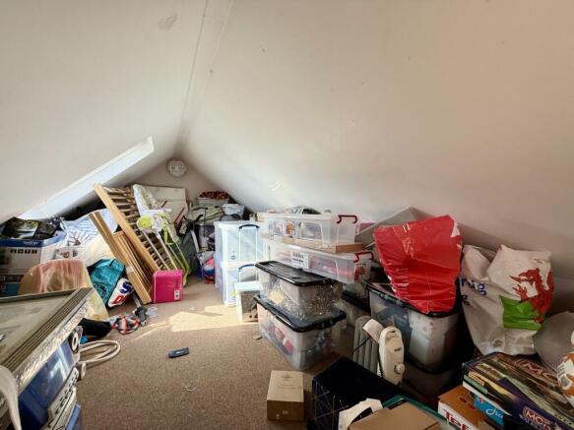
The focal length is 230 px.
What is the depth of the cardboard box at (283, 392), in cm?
118.1
